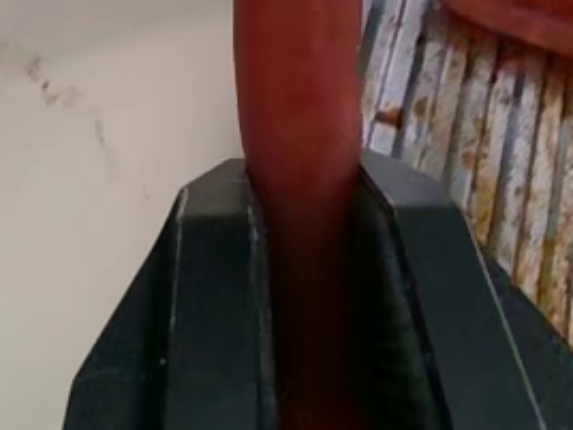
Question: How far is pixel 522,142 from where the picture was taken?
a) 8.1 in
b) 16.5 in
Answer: a

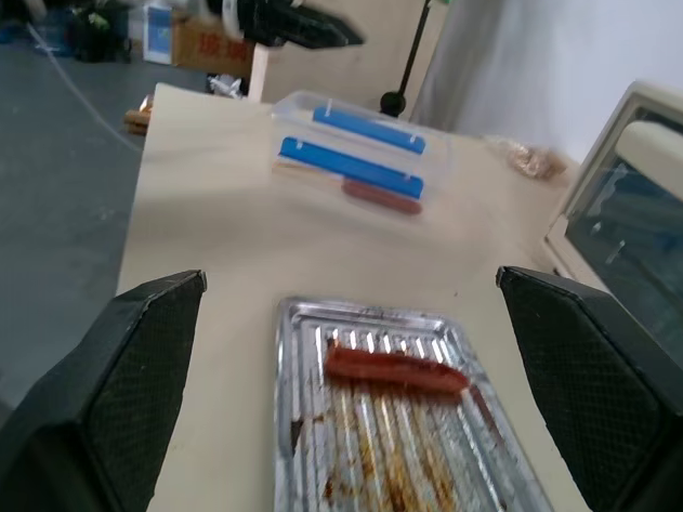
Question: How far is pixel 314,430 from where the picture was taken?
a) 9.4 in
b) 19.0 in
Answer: a

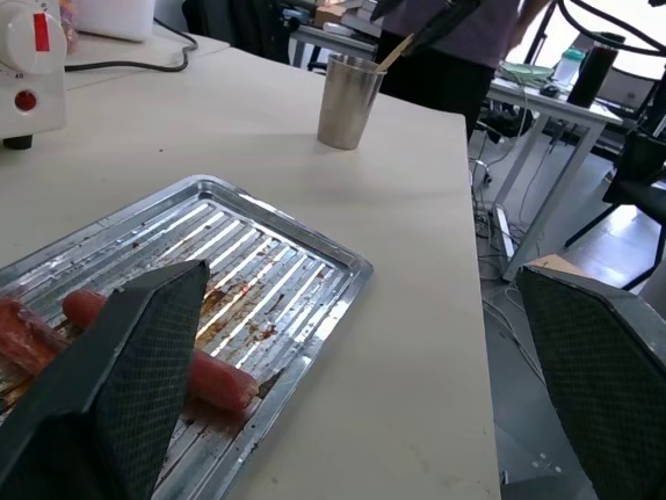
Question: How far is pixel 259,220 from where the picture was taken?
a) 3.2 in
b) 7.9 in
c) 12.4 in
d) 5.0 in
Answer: c

